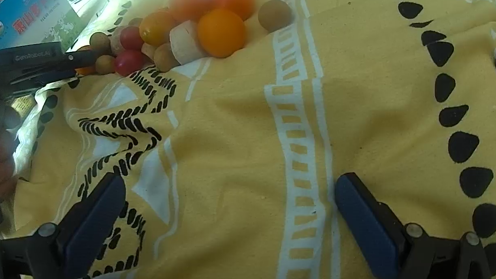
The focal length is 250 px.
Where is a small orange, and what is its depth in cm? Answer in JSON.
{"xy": [221, 28], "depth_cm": 17.1}
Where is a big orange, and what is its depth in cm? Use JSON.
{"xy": [190, 2], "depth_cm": 18.6}
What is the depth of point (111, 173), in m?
0.09
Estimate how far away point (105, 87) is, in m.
0.21
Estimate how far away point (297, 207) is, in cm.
9.1
